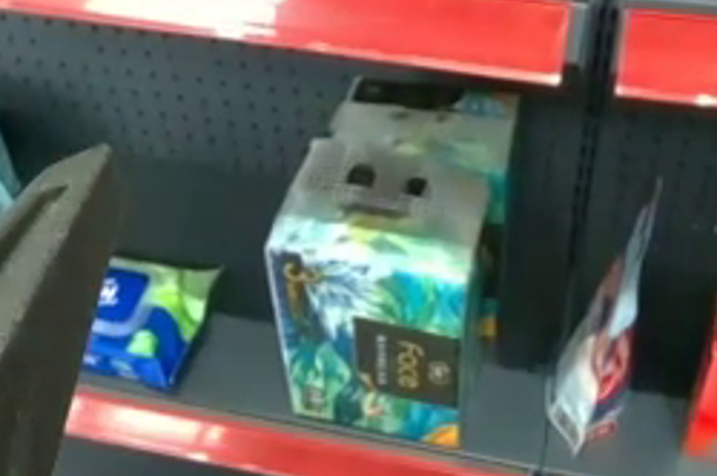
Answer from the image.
1. The teal box at 377,227 — how wide is it in reality? Roughly is fine.
approx. 14 cm
2. Estimate the actual length of the teal box at 377,227. Roughly is fine.
approx. 21 cm
3. What depth does the camera see the teal box at 377,227 at? Roughly is fine.
approx. 62 cm
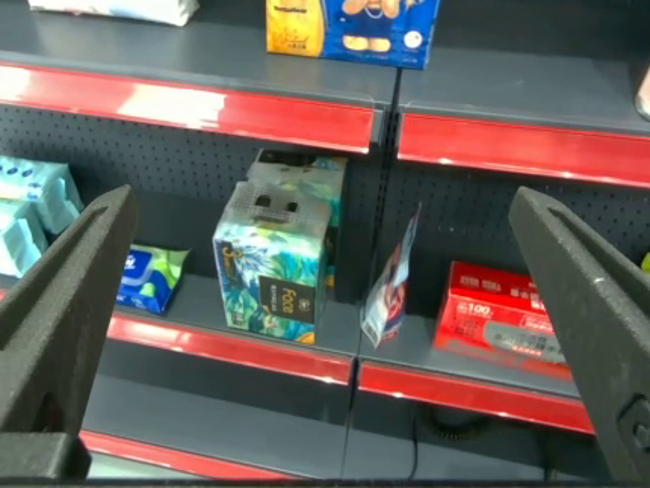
4. What depth does the camera see the teal box at 271,228 at? Roughly is fine.
approx. 62 cm
